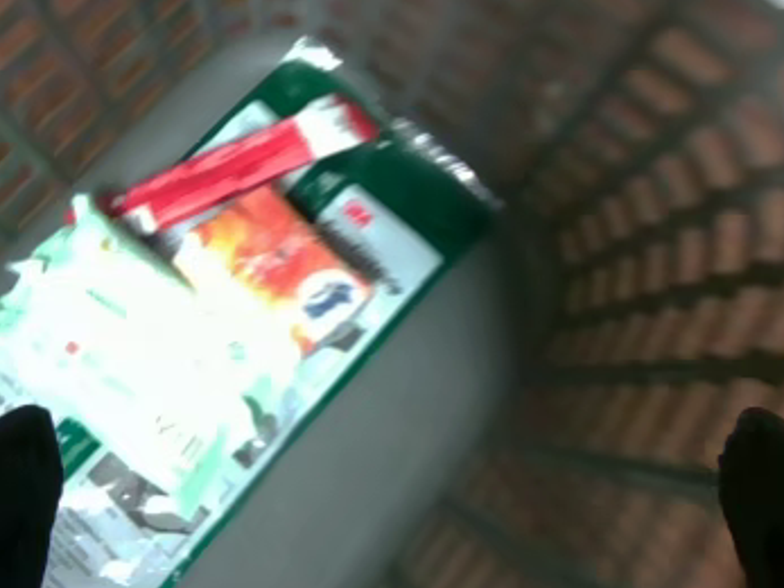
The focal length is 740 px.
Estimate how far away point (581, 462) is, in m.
0.251
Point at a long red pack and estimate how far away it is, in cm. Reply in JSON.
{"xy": [330, 127], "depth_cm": 37.4}
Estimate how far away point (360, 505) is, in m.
0.332
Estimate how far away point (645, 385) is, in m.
0.252
